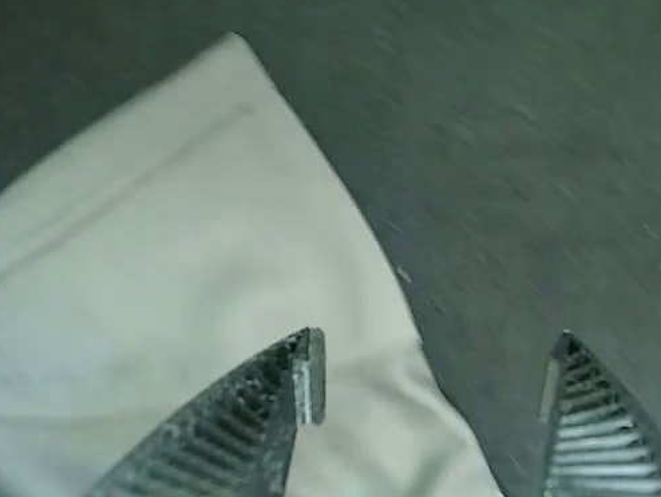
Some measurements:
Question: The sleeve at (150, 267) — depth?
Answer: 7.6 inches

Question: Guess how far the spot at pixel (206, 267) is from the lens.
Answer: 7.5 inches

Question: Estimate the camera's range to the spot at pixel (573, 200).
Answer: 7.3 inches

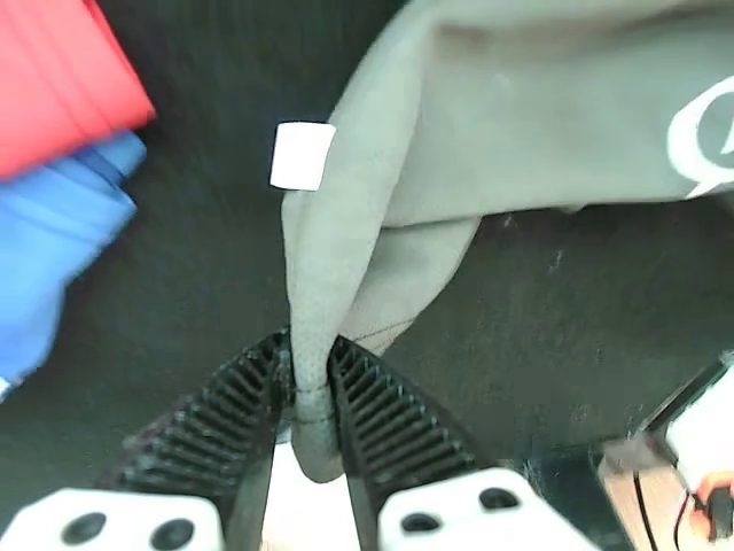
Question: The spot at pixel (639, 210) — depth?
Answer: 7.4 inches

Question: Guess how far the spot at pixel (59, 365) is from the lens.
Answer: 8.6 inches

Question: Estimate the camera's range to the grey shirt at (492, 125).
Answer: 6.1 inches

